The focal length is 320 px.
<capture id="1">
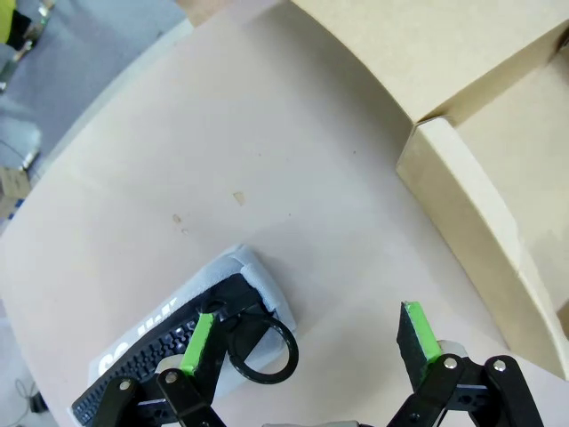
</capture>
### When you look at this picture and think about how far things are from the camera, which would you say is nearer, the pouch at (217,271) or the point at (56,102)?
The pouch at (217,271).

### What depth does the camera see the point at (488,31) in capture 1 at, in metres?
~0.159 m.

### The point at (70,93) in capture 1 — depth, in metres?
~1.455 m.

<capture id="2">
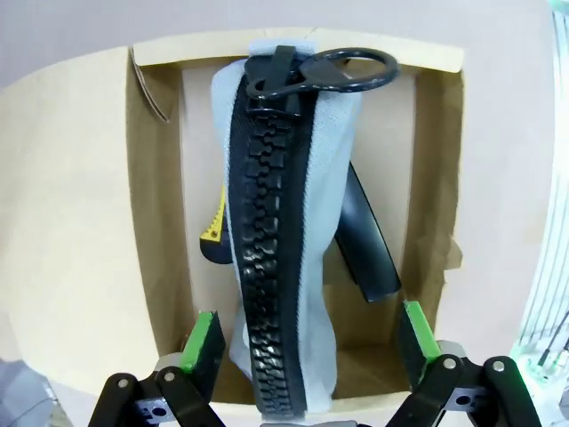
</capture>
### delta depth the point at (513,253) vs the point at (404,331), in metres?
~0.140 m.

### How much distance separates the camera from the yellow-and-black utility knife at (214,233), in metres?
~0.251 m.

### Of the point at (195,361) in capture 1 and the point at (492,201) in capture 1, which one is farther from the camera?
The point at (492,201) in capture 1.

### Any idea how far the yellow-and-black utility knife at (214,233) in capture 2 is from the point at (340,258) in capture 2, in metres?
~0.104 m.

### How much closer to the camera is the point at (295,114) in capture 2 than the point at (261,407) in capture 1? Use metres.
0.126 m.

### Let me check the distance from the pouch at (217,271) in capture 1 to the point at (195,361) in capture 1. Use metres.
~0.089 m.

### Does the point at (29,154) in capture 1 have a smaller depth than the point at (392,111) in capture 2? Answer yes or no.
No.

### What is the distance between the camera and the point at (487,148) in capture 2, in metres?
~0.237 m.

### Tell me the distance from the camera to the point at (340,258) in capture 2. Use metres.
~0.260 m.

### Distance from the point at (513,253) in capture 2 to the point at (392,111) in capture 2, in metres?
~0.188 m.

